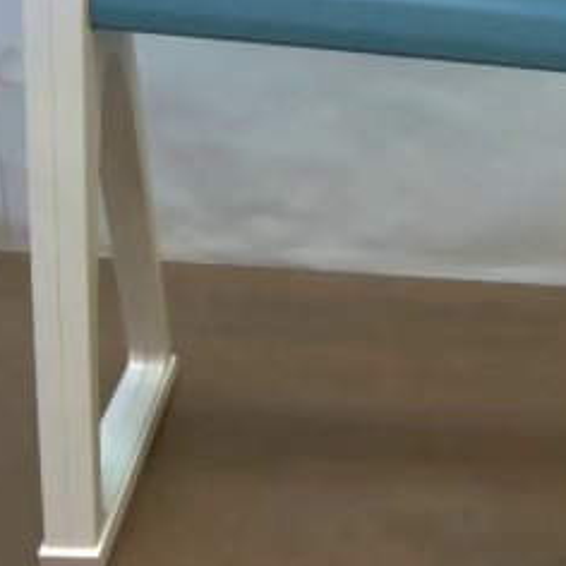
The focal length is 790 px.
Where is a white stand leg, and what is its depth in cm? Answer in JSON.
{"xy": [82, 73], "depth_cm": 27.2}
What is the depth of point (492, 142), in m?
0.601
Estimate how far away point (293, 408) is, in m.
0.458
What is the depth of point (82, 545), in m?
0.329
